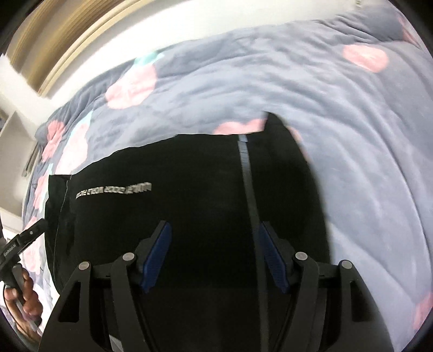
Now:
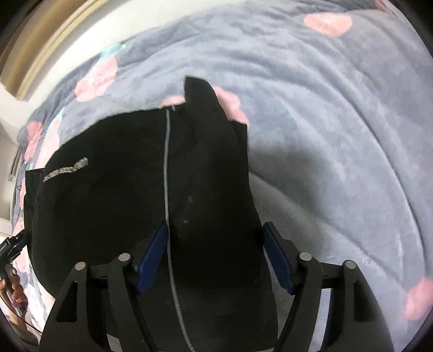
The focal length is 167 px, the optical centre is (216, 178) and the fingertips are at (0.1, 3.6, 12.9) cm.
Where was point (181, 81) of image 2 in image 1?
[239, 106]
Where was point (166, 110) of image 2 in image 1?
[238, 139]
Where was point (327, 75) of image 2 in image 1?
[369, 116]
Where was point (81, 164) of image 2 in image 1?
[141, 188]
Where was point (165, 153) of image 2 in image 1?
[245, 183]
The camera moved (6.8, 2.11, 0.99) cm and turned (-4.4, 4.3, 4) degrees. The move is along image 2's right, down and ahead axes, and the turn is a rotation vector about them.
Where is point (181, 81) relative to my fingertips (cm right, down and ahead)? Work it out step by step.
In image 1: (239, 106)
Lens distortion: too large to triangulate
Estimated depth ~ 24.9 cm
Right of the camera ~ -6.0 cm
Down from the camera ~ -16.9 cm
From the fingertips = (right, down, depth) - fingertips = (-6.0, -16.9, 24.9) - (0.1, 3.6, 12.9) = (-6.1, -20.5, 12.0) cm
Would the fingertips close on that exact spot? no
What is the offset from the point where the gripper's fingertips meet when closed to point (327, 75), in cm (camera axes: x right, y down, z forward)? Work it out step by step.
In image 1: (369, 116)
Lens distortion: too large to triangulate
Estimated depth ~ 17.9 cm
Right of the camera ~ 17.2 cm
Down from the camera ~ -16.0 cm
From the fingertips = (right, down, depth) - fingertips = (17.2, -16.0, 17.9) - (0.1, 3.6, 12.9) = (17.1, -19.6, 5.0) cm
Would the fingertips close on that exact spot? no
